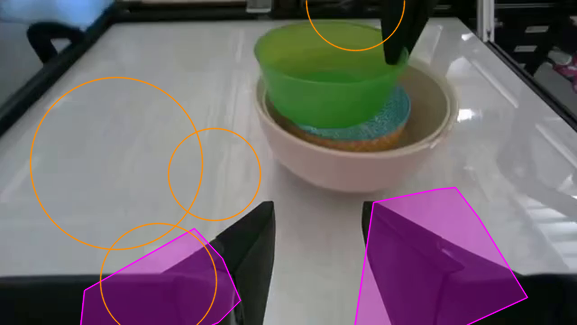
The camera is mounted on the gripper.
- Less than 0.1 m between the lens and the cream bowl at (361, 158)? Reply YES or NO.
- NO.
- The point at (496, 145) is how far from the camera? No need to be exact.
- 0.37 m.
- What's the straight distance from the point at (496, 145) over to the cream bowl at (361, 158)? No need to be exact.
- 0.26 m.
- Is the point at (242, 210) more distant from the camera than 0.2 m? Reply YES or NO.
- YES.
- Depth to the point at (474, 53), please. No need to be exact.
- 0.56 m.
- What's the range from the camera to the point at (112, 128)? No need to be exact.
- 0.39 m.
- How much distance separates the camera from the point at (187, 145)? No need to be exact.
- 0.37 m.
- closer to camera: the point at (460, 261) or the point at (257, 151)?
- The point at (460, 261).
